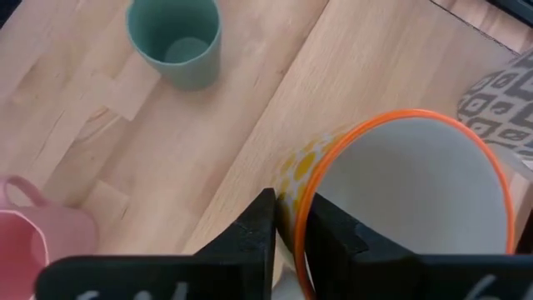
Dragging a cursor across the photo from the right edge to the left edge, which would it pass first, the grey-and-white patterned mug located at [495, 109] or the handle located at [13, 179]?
the grey-and-white patterned mug

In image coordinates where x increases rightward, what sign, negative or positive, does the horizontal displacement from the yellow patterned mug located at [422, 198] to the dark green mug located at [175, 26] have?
negative

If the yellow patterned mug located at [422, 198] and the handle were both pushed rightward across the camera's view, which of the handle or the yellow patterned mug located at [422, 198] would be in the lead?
the yellow patterned mug

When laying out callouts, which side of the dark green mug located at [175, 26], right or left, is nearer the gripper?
right

